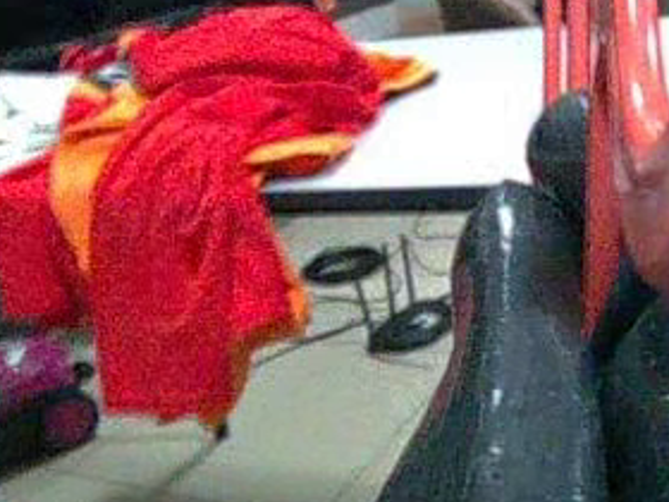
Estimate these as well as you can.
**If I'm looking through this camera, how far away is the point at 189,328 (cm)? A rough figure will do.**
76 cm

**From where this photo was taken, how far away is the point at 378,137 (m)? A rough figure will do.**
0.85 m

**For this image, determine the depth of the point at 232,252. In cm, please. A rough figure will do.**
76 cm

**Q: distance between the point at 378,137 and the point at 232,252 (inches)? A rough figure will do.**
7 in

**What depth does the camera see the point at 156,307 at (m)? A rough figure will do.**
0.77 m

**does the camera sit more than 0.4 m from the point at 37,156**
Yes

